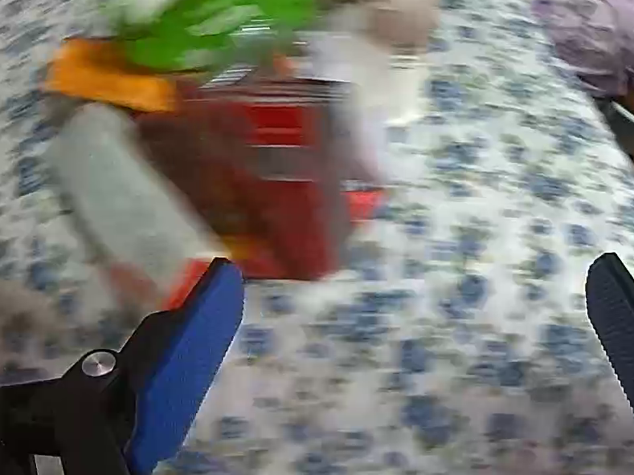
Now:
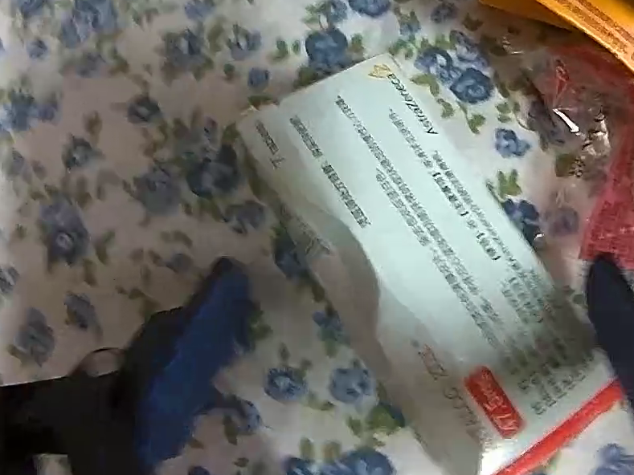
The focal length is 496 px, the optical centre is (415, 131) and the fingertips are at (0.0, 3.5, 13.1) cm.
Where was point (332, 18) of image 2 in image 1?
[27, 150]
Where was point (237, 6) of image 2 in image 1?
out of view
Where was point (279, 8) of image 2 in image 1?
out of view
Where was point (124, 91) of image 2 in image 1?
out of view
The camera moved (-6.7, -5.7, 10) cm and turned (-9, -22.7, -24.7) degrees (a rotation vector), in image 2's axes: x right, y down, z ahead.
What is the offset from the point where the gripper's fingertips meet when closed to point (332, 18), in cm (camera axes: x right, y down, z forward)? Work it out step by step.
In image 1: (27, 150)
Lens distortion: too large to triangulate
Estimated depth ≈ 15.5 cm
Right of the camera = (x - centre x) * depth / focal length = (332 - 415) * 15.5 / 496 = -2.6 cm
Down from the camera = (y - centre y) * depth / focal length = (18 - 131) * 15.5 / 496 = -3.5 cm
Offset = (right, down, depth) - fingertips = (-2.6, -3.5, 15.5) - (0.0, 3.5, 13.1) = (-2.6, -7.0, 2.4) cm
Between the fingers? no
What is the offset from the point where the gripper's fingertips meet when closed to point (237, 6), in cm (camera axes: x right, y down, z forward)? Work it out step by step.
In image 1: out of view, so can't triangulate
Estimated depth ≈ 15.4 cm
Right of the camera ≈ -5.9 cm
Down from the camera ≈ -4.2 cm
Offset = (right, down, depth) - fingertips = (-5.9, -4.2, 15.4) - (0.0, 3.5, 13.1) = (-5.9, -7.7, 2.3) cm
Between the fingers? no
